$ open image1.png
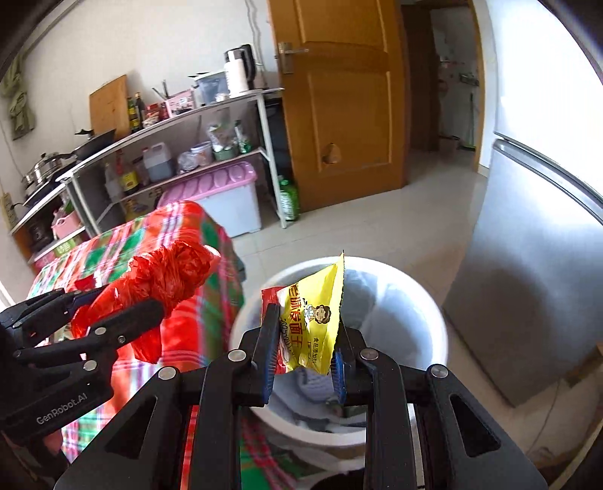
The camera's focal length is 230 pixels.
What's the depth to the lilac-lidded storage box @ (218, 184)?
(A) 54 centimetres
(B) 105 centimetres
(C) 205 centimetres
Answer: (B) 105 centimetres
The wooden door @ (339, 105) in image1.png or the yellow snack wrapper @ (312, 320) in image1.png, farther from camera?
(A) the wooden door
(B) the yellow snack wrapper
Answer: (A) the wooden door
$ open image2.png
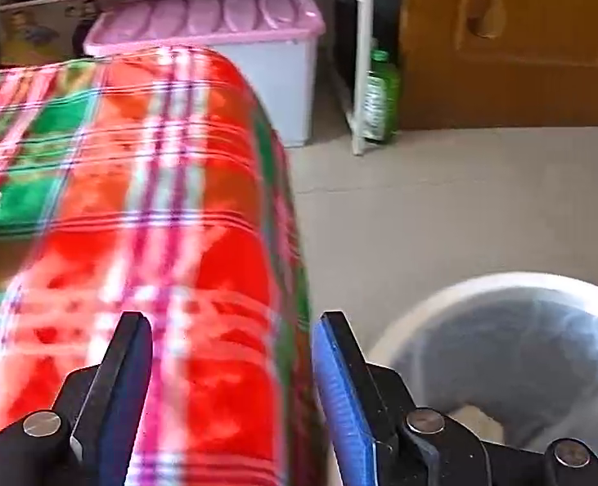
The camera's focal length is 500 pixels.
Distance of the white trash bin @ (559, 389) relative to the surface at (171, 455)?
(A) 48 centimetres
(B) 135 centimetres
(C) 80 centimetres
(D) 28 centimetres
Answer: (D) 28 centimetres
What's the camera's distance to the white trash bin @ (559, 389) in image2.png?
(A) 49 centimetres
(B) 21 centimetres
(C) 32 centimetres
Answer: (C) 32 centimetres
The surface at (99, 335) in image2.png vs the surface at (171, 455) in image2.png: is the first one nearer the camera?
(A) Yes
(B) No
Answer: (B) No
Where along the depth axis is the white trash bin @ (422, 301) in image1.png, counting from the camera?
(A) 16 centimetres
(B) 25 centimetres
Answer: (B) 25 centimetres
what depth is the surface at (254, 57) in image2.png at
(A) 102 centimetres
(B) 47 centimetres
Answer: (A) 102 centimetres
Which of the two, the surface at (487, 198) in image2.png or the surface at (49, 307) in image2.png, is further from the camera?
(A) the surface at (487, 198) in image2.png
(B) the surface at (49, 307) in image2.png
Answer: (A) the surface at (487, 198) in image2.png
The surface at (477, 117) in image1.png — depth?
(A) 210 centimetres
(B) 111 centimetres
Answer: (A) 210 centimetres
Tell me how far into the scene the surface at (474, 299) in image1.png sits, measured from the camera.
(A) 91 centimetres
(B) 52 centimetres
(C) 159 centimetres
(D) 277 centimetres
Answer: (B) 52 centimetres
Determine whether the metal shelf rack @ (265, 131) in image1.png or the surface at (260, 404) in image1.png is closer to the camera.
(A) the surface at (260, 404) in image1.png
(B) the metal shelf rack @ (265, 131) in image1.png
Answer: (A) the surface at (260, 404) in image1.png
